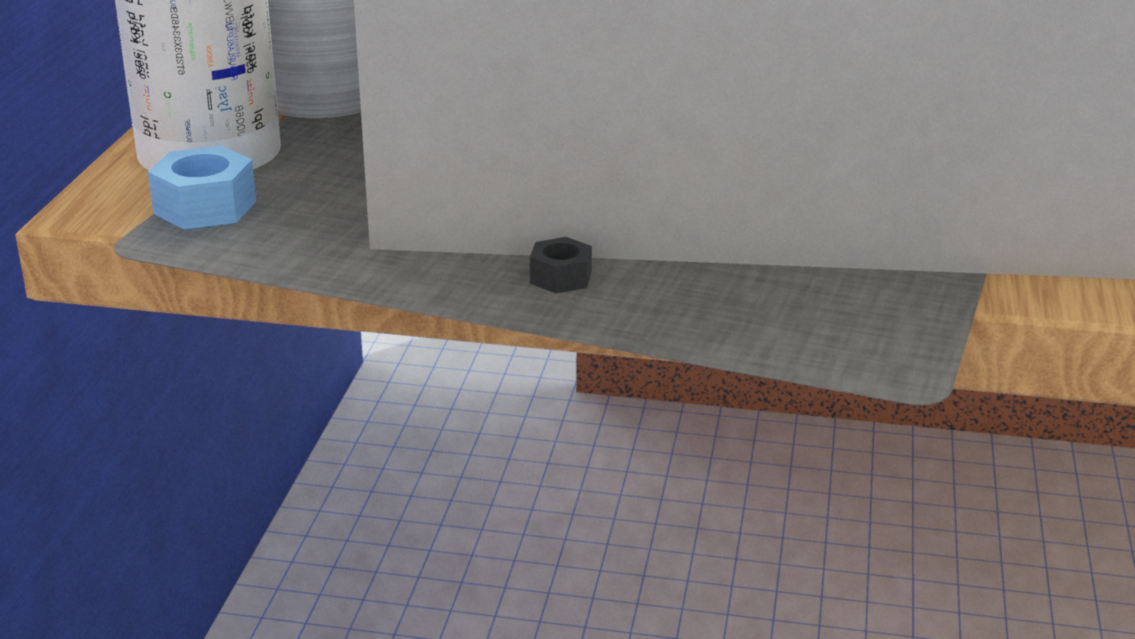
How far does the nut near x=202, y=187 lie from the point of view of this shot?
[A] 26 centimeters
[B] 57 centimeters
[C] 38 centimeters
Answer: B
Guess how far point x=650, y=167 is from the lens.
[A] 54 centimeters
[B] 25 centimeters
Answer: A
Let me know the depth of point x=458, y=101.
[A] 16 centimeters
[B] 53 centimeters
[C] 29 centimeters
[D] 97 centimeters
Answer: B
